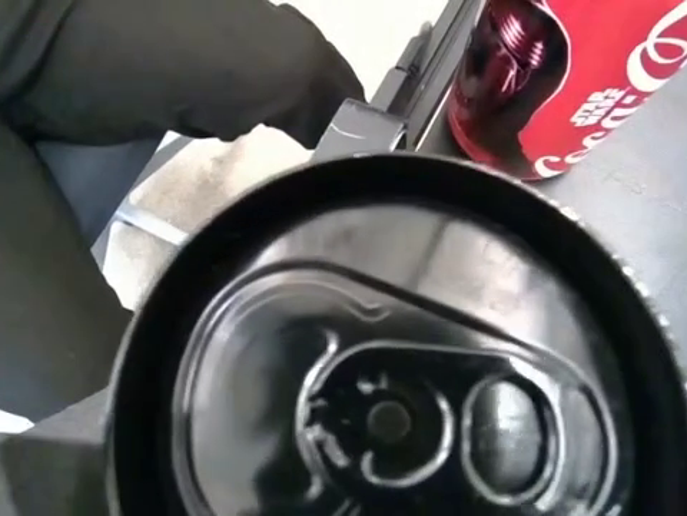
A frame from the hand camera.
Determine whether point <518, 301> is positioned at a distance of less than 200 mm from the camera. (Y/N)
Y
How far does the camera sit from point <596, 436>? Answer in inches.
roughly 2.7 in
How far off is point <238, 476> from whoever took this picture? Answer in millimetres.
roughly 73 mm
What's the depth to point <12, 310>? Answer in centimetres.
roughly 39.5 cm
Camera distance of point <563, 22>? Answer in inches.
roughly 4.7 in
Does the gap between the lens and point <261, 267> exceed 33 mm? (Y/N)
Y
